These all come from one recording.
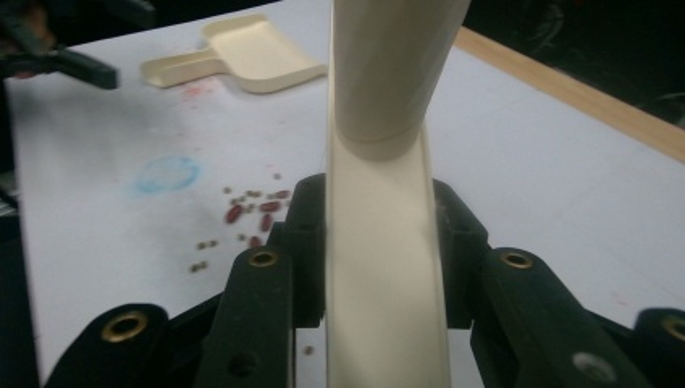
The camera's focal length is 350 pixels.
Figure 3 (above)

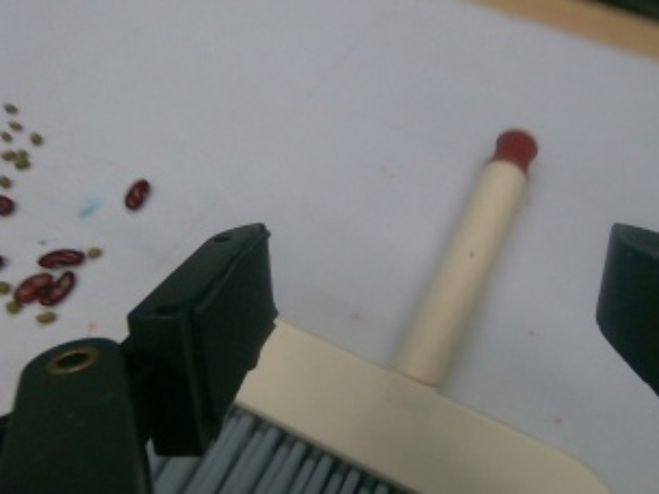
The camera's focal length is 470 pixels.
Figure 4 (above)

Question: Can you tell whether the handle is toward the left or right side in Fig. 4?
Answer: right

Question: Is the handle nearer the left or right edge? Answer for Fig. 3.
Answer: left

